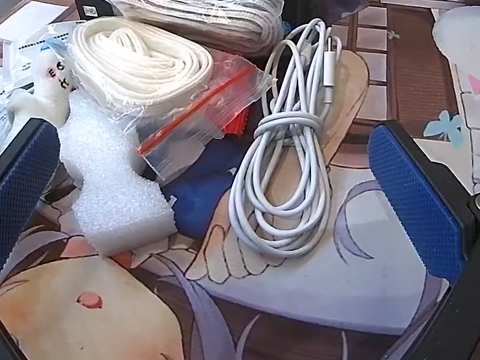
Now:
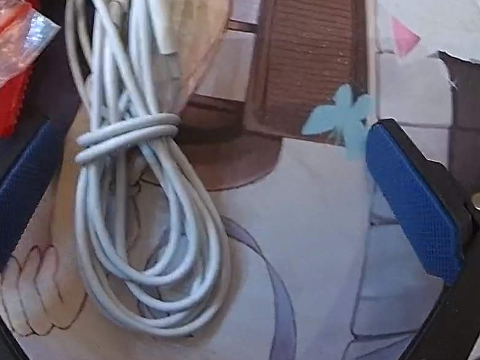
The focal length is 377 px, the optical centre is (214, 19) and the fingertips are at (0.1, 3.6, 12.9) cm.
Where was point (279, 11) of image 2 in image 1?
[398, 74]
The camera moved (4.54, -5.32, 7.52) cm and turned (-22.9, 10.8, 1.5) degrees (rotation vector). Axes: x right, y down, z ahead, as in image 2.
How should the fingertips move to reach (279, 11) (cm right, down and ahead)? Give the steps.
In image 1: (398, 74)
Lens distortion: too large to triangulate
Estimated depth ~ 14.8 cm
Right of the camera = (x - centre x) * depth / focal length = (279 - 214) * 14.8 / 377 = 2.6 cm
Down from the camera = (y - centre y) * depth / focal length = (11 - 19) * 14.8 / 377 = -0.3 cm
Offset = (right, down, depth) - fingertips = (2.6, -0.3, 14.8) - (0.1, 3.6, 12.9) = (2.5, -3.9, 1.9) cm
Would closing now pinch that exact spot? no
